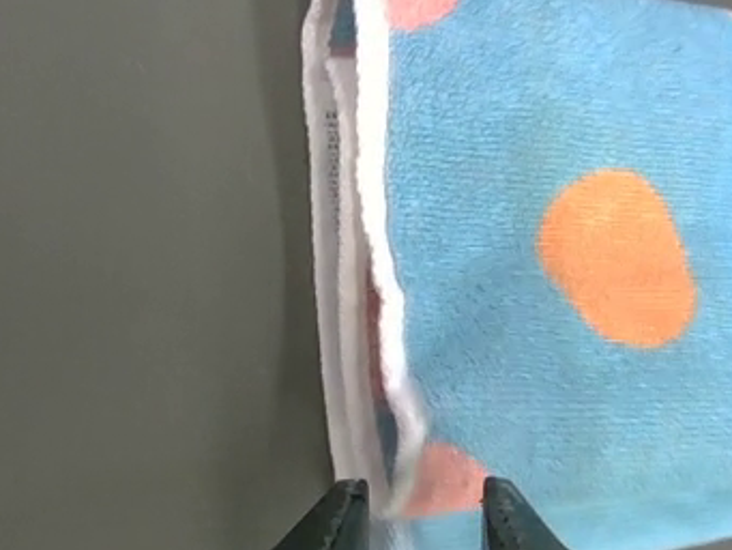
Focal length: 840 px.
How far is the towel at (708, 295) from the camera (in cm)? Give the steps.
True size ≈ 13.6 cm
Endpoints: (693, 6), (722, 538)
Size in pixels = √((722 − 693)² + (538 − 6)²) = 533 px
Distance from the camera = focal length × true size / size in pixels = 840 × 13.6 / 533 = 21.4 cm
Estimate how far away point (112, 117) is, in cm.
16.8
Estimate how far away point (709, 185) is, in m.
0.207
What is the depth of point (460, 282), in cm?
17.7
